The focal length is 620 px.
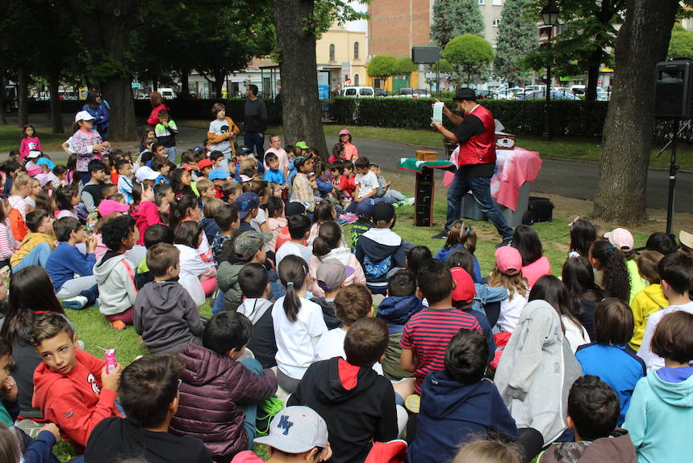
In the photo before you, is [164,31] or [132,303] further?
[164,31]

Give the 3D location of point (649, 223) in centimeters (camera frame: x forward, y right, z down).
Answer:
(944, 466, -12)

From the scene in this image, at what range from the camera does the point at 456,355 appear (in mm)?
3069

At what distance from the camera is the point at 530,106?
76.3ft

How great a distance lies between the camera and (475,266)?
5.29 meters

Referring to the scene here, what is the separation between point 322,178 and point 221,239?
386 cm

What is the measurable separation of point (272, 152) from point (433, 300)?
677 cm

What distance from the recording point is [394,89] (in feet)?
229

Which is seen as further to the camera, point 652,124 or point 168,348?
point 652,124

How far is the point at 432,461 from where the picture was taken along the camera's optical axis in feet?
10.4

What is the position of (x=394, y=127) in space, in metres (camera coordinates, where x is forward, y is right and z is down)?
(27.81, 2.18, -4.69)

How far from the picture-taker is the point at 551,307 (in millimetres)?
3671

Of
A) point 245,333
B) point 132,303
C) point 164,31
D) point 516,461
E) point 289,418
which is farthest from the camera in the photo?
point 164,31

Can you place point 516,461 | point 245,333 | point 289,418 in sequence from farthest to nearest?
point 245,333
point 289,418
point 516,461

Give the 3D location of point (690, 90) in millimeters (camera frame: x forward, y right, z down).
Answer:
(7212, 4038, -1645)

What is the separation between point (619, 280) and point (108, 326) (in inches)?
178

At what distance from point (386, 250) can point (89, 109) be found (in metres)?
9.29

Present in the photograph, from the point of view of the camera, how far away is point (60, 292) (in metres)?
6.15

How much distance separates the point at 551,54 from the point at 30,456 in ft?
73.7

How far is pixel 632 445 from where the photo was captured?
2.82m

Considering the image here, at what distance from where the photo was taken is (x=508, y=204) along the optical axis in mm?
8922

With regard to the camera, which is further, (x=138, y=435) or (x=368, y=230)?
(x=368, y=230)

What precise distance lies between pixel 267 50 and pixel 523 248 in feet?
117
